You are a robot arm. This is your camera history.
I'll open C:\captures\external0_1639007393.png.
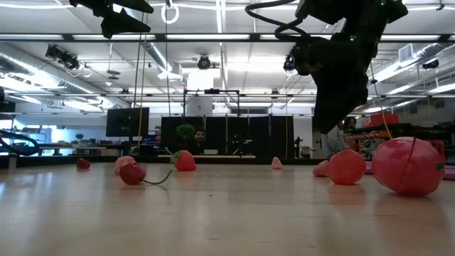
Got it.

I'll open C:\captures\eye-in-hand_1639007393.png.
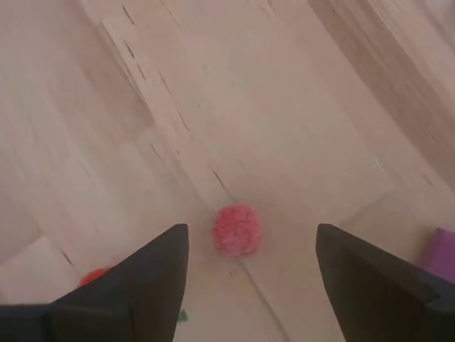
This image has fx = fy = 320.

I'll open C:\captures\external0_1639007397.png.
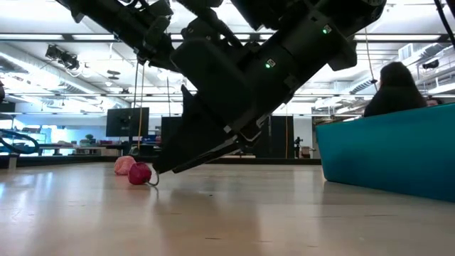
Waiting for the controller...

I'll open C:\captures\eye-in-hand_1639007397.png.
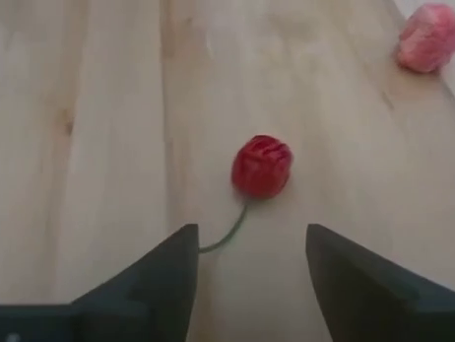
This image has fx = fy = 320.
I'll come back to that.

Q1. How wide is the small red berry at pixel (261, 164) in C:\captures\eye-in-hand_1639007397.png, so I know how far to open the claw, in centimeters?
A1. 2.3 centimetres, roughly.

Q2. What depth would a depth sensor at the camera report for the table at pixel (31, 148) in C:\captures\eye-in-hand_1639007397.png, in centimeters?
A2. 15.4 centimetres or so.

